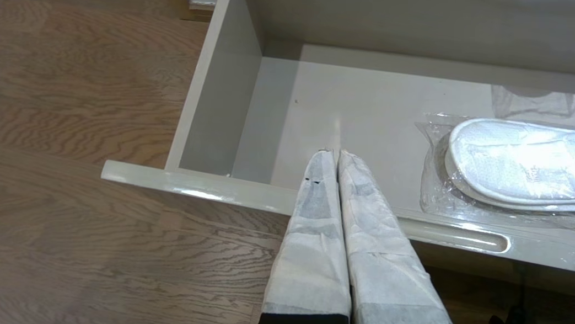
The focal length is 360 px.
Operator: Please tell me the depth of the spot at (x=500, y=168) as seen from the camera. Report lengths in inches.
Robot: 17.6 inches
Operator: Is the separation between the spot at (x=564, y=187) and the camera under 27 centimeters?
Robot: nope
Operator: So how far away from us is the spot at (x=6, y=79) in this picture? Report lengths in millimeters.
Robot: 1209 millimeters
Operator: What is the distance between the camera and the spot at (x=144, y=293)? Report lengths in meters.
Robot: 0.903 meters
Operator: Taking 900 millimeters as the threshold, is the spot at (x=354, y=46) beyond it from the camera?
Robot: nope
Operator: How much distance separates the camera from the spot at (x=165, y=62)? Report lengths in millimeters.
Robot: 1119 millimeters
